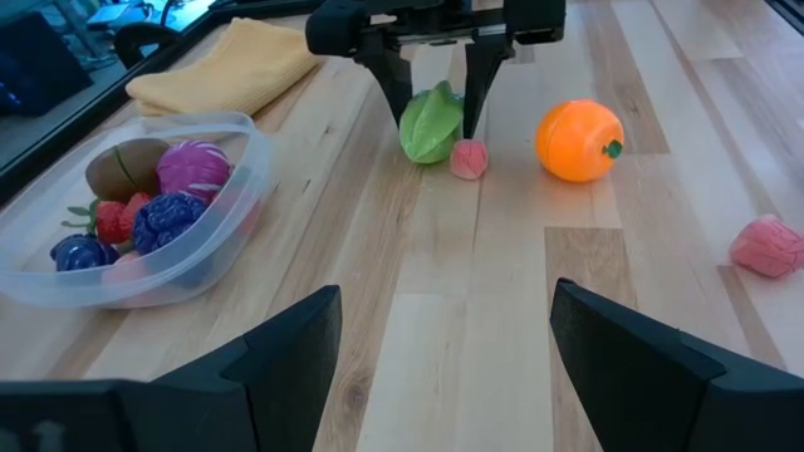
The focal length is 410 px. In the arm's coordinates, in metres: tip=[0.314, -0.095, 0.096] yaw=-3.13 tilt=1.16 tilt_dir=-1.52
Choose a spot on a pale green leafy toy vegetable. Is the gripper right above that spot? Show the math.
Pale green leafy toy vegetable: at (430, 124)
Going straight down, the gripper lands at: (454, 447)
Gap right in the image ≈ 0.001 m
Gap up in the image ≈ 0.214 m
Image right, in the arm's axes = (cos(yaw), sin(yaw)) = (cos(-3.13), sin(-3.13)) = (-1.000, -0.012)
Image up, in the arm's axes = (-sin(yaw), cos(yaw)) = (0.012, -1.000)
Move = gap right · image right + gap up · image up = 0.001 · (-1.000, -0.012) + 0.214 · (0.012, -1.000) = (0.002, -0.214) m
Goal = tip + move = (0.314, -0.095) + (0.002, -0.214) = (0.316, -0.309) m
Length of the move = √(0.002² + (-0.214)²) = 0.214 m
Lined up (within 0.02 m)? 0.214 ≥ 0.02, so no
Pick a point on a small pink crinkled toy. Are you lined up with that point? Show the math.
Small pink crinkled toy: at (467, 160)
Going straight down, the gripper lands at: (454, 447)
Gap right in the image ≈ 0.027 m
Gap up in the image ≈ 0.188 m
Image right, in the arm's axes = (cos(yaw), sin(yaw)) = (cos(-3.13), sin(-3.13)) = (-1.000, -0.012)
Image up, in the arm's axes = (-sin(yaw), cos(yaw)) = (0.012, -1.000)
Move = gap right · image right + gap up · image up = 0.027 · (-1.000, -0.012) + 0.188 · (0.012, -1.000) = (-0.025, -0.188) m
Goal = tip + move = (0.314, -0.095) + (-0.025, -0.188) = (0.289, -0.283) m
Length of the move = √((-0.025)² + (-0.188)²) = 0.190 m
Lined up (within 0.02 m)? 0.190 ≥ 0.02, so no
